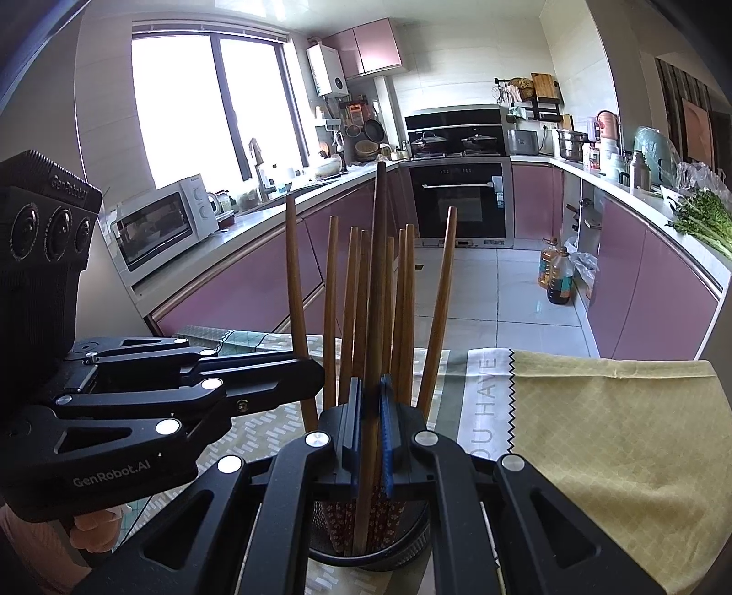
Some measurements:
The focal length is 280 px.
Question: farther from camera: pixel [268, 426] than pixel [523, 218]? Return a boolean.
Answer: False

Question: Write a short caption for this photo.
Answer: Robot gripper holding a chopstick in a kitchen

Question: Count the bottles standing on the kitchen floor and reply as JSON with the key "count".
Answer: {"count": 2}

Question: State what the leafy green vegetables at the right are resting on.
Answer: The leafy green vegetables are resting on the white countertop.

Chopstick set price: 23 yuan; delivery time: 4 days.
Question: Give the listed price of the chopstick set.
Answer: The chopstick set is priced at 23 yuan.

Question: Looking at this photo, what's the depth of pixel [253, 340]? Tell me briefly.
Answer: The distance from the camera to pixel [253, 340] is 16.4 in.

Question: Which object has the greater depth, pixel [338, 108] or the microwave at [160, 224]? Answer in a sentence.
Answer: Comparing how far pixel [338, 108] and the microwave at [160, 224] are from the camera, the farther is pixel [338, 108].

